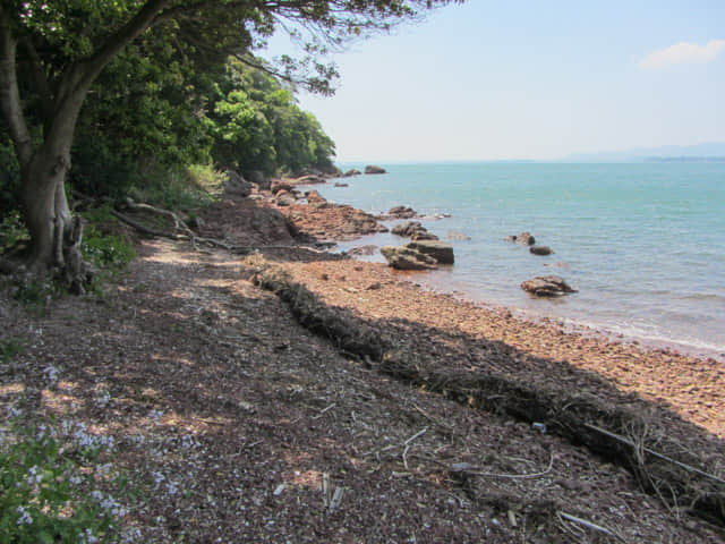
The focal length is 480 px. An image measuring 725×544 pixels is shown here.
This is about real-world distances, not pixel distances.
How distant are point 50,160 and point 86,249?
6.72 feet

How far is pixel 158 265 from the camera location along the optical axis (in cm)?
960

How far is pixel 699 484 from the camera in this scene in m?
3.94

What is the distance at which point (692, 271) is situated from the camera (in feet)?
58.5

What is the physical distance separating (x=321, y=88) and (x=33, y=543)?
27.5 ft

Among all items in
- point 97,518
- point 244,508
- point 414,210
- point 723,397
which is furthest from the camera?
point 414,210

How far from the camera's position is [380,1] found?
6844mm

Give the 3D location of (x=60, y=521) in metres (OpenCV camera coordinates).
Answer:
(-1.32, 1.09, 2.11)

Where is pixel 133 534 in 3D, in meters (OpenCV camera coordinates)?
(-1.17, 1.34, 2.46)

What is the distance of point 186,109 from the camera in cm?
941

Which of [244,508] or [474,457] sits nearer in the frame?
[244,508]

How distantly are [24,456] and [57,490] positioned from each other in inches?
25.2

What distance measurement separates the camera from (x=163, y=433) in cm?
346

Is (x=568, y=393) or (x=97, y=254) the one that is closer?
(x=568, y=393)

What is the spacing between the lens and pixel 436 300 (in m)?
12.2

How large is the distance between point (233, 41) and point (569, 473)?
899cm

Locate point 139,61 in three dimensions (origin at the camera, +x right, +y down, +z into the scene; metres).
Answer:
(-3.88, -3.66, 8.40)

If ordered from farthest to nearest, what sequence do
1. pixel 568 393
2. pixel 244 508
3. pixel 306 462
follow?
pixel 568 393, pixel 306 462, pixel 244 508

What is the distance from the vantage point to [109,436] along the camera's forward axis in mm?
3203

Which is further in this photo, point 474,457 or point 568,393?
point 568,393

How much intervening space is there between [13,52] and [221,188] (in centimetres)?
1793

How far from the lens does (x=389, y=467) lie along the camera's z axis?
11.9ft

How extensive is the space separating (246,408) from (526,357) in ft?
17.1
